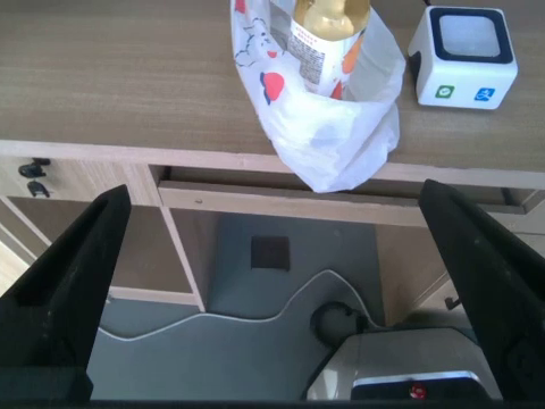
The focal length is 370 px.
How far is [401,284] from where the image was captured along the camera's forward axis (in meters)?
0.886

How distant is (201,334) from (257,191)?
58.7cm

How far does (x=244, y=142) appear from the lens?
413 millimetres

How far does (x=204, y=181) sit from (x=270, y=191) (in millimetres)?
91

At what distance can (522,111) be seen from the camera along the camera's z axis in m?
0.469

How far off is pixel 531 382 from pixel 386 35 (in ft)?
1.533

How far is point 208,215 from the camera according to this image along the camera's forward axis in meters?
0.891

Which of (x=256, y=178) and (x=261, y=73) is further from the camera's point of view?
(x=256, y=178)

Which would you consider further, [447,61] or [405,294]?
[405,294]

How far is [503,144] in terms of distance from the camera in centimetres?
43.7

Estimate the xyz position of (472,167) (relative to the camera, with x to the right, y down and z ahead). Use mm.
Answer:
(209, -38, 414)

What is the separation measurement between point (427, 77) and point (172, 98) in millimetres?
294

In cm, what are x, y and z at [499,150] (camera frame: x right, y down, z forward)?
(24.4, -5.8, 43.1)

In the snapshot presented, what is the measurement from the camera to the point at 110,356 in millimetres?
893

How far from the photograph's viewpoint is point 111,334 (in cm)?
91.9

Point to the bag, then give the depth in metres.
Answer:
[329, 126], 0.328 metres

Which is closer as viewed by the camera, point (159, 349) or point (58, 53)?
point (58, 53)

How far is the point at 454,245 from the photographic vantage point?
11.4 centimetres
